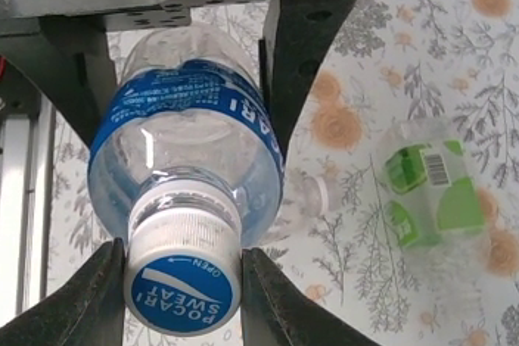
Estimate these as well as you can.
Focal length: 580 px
[INFO] the cap at (x=183, y=259) tip-to-tip length: 1.6 inches
[INFO] breadth of the cap at (x=183, y=259): 1.0 inches
